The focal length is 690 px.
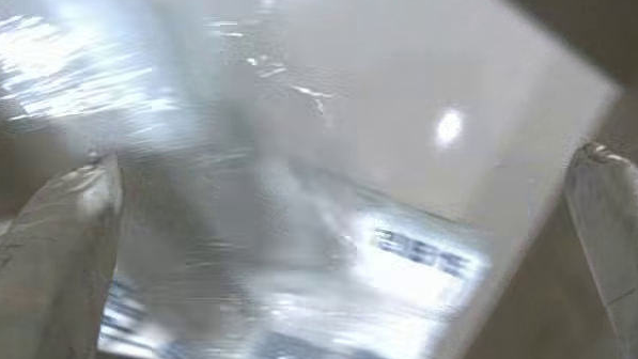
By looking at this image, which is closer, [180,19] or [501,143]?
[180,19]

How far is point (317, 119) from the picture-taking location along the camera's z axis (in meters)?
0.316

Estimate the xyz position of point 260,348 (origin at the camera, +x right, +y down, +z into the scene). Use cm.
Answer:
(-2.6, 7.5, 30.3)

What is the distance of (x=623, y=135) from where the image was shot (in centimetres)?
40.0

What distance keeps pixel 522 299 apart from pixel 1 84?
0.304 m

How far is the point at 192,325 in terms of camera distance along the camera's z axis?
28.7 cm

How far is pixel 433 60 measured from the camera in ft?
1.097

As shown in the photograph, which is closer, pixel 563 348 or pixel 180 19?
pixel 180 19

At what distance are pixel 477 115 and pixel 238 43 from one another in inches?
5.42

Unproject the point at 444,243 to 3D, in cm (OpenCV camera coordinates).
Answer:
(6.0, 3.1, 33.4)

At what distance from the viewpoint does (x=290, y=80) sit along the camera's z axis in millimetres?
302

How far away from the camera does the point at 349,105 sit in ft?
1.056

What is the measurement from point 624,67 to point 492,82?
0.092 metres

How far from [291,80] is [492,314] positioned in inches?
8.22

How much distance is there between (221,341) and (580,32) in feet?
0.801

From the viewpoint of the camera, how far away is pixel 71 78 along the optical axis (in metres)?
0.263

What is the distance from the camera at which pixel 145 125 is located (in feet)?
0.916

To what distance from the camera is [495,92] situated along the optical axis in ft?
1.178

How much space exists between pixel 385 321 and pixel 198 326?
92 mm

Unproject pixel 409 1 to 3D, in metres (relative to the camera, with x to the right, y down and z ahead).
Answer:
(0.041, -0.080, 0.317)
